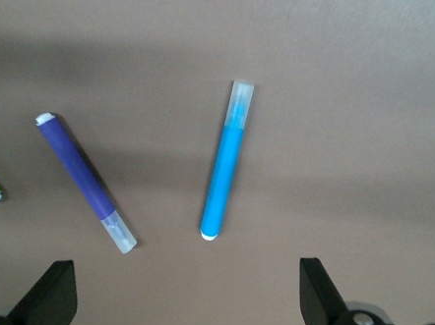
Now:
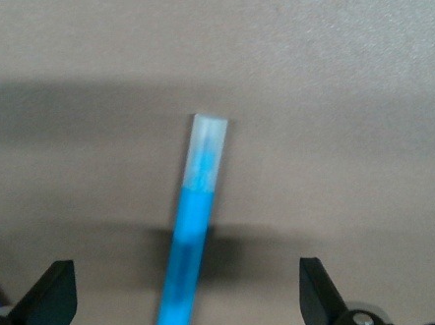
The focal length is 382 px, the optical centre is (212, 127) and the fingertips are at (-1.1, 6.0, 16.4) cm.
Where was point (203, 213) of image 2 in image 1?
[236, 143]
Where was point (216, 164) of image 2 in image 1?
[246, 112]
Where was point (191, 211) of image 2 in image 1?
[229, 141]
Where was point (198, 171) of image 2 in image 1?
[234, 116]
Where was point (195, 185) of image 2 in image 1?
[232, 124]
